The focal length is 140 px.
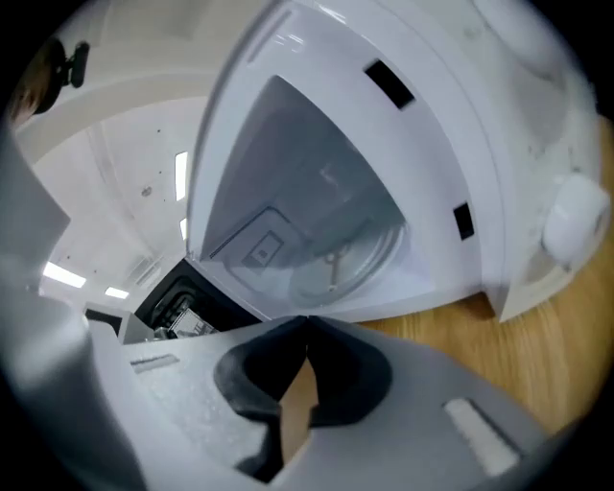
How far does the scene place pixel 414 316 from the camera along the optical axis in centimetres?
13.0

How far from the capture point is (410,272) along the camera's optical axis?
0.410 feet

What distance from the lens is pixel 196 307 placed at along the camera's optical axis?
0.217 metres

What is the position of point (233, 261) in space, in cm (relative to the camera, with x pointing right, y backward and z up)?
(-15.6, -28.4, -3.4)

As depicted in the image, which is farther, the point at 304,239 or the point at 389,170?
the point at 304,239

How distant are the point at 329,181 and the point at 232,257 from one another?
0.892 feet

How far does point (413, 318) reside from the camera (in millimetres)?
130

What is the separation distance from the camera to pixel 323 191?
33.5 cm

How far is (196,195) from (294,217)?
0.312 meters

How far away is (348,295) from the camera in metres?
0.171

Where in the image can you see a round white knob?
[572, 216]

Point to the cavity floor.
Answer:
[365, 264]

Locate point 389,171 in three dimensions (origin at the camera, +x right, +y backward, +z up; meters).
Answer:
(0.041, -0.062, 0.037)

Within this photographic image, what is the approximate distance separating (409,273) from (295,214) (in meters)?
0.341

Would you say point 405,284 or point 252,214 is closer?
point 405,284

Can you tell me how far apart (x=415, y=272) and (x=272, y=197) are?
36.5cm

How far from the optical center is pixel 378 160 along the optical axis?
61 mm

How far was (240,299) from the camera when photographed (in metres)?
0.259

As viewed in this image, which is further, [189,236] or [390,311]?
[189,236]
